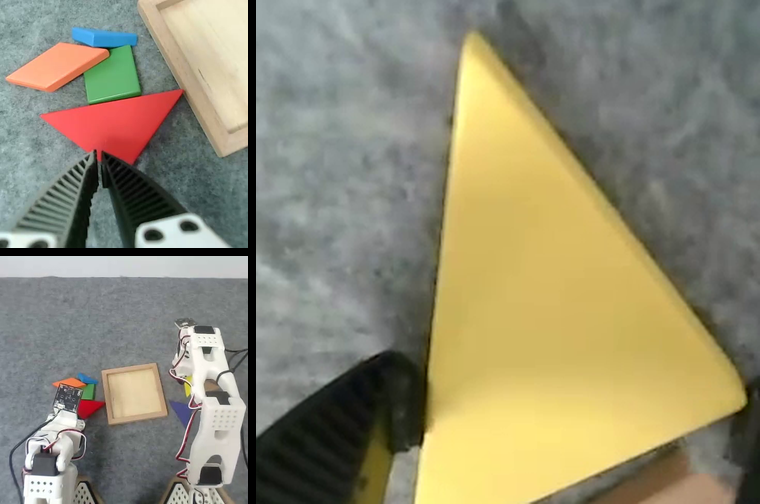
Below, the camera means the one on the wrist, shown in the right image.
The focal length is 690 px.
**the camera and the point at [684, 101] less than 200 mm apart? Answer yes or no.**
yes

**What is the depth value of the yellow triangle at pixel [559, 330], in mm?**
~104 mm

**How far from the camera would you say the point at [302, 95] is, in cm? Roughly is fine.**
~9 cm

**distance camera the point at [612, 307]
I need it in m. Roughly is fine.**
~0.10 m

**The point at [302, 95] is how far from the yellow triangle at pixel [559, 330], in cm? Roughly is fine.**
~5 cm

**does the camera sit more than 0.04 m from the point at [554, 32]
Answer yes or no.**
yes

